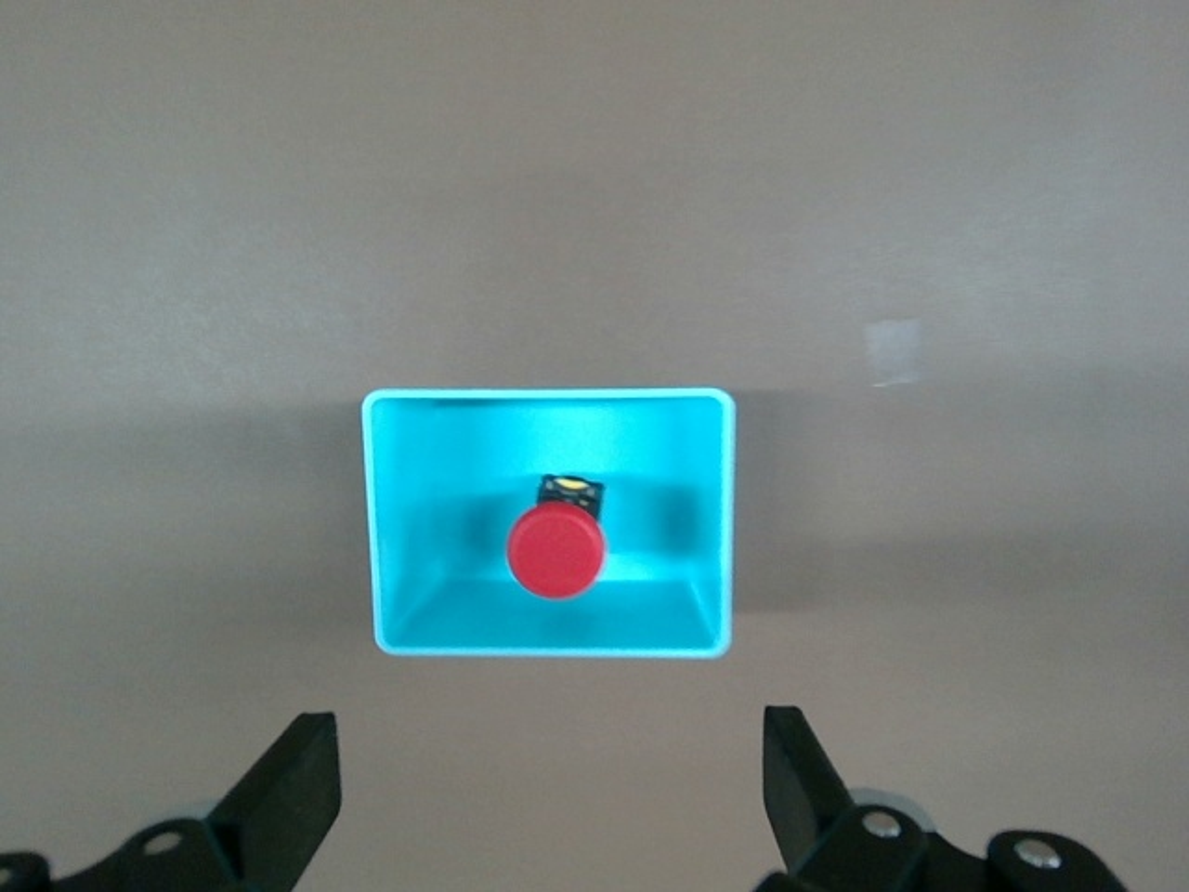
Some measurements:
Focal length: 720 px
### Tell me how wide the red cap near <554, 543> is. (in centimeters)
3.7 cm.

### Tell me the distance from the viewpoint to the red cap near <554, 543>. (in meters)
0.275 m.

